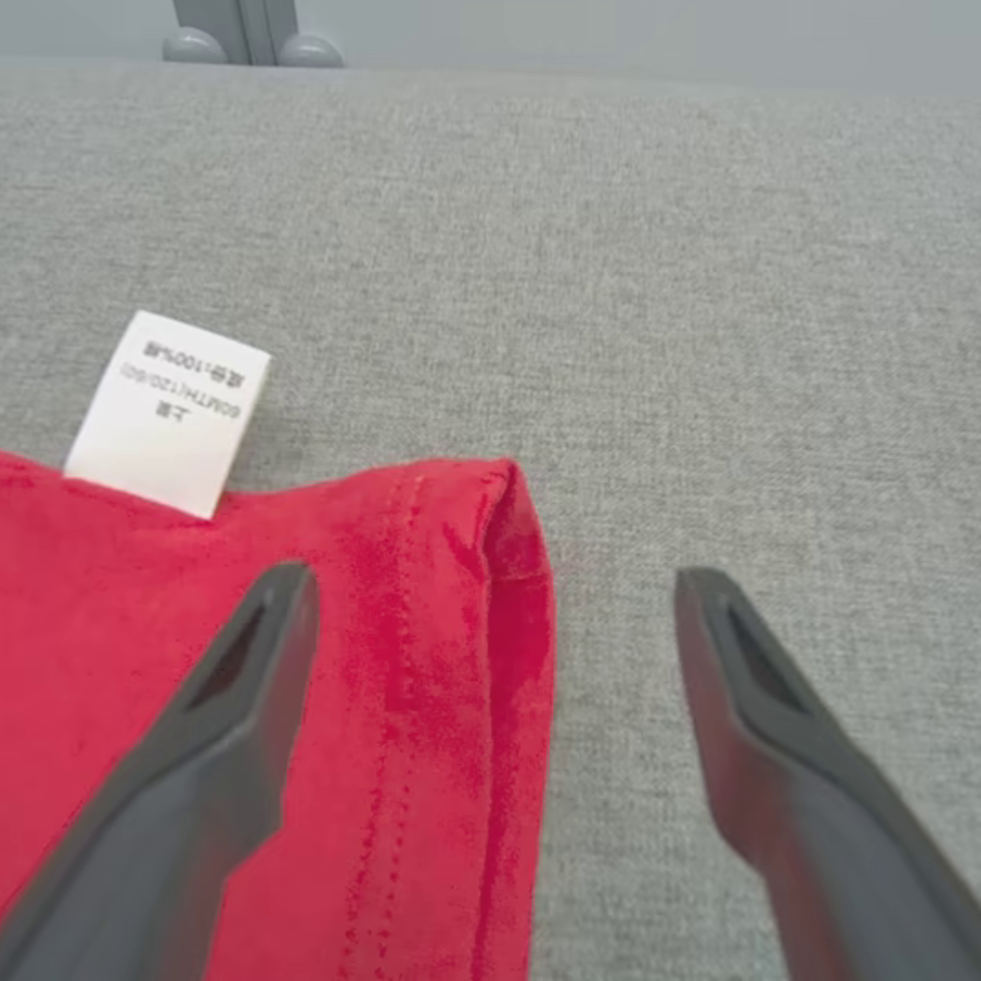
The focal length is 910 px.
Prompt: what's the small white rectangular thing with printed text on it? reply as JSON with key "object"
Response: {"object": "fabric tag"}

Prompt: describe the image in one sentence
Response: A wrist or gripper camera view of two dark grey gripper fingers over a red piece of fabric with a white tag, lying on a grey textile surface.

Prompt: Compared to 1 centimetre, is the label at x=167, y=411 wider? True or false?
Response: true

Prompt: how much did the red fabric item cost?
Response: Can't tell its price from the photo.

